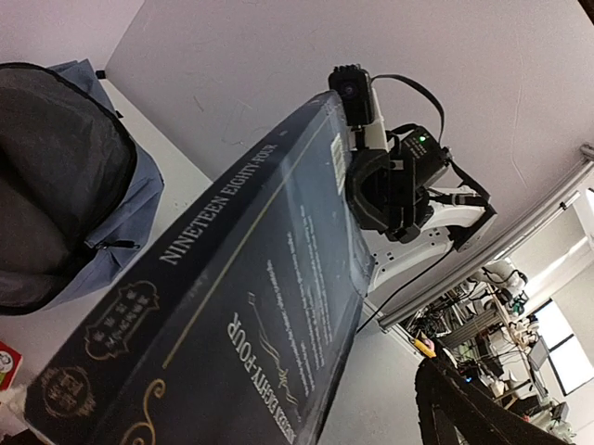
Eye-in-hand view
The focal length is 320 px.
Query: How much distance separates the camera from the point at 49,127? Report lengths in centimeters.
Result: 31.9 cm, roughly.
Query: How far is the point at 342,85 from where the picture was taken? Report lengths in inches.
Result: 10.0 in or so.
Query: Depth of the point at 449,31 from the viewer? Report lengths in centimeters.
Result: Around 51.7 cm.
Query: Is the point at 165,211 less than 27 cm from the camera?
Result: Nope.
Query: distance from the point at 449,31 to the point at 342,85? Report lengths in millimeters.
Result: 472 mm
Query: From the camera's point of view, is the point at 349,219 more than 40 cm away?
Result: Nope.
